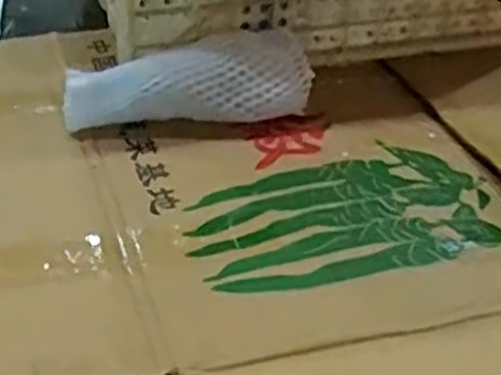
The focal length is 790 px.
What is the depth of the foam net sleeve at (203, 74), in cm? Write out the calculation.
Edges: (64, 87), (314, 74)
Actual span ≈ 25.7 cm
Apparent span = √((314 - 64)² + (87 - 74)²) = 250 px
Depth = focal length · actual span / apparent span = 790 · 25.7 / 250 = 81.2 cm
